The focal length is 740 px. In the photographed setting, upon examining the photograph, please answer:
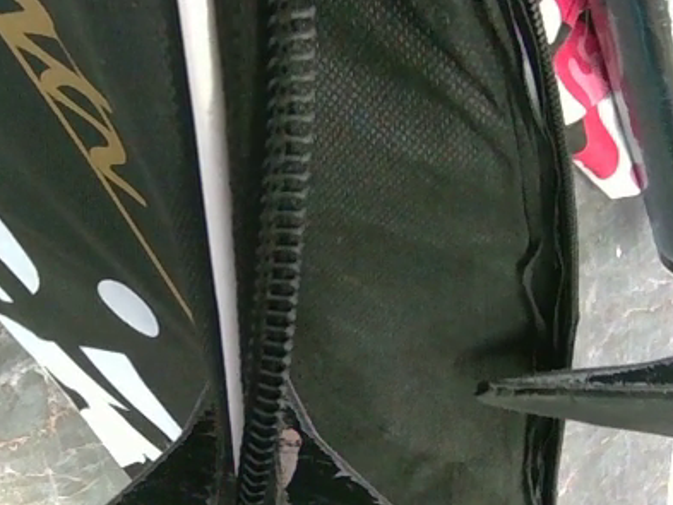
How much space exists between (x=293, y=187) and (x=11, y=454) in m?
0.240

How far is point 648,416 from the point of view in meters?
0.200

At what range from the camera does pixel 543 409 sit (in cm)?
20.7

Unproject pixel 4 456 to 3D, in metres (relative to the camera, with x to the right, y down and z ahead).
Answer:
(-0.129, 0.079, 0.270)

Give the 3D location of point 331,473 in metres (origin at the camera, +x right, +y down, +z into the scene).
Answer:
(-0.001, 0.028, 0.092)

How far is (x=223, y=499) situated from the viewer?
8.4cm

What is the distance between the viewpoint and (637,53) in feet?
1.524

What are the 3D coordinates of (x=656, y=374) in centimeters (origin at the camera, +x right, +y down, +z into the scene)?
(7.6, 3.0, 18.4)

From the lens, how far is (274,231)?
8.6 cm

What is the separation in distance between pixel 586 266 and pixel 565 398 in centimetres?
40.5

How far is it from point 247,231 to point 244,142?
0.034 ft

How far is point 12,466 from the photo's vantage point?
0.897 feet

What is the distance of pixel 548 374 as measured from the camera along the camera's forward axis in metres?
0.199

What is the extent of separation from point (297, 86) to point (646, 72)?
1.456ft

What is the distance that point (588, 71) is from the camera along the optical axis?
49.7 cm

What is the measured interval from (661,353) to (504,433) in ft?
1.735

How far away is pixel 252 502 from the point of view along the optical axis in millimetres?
84
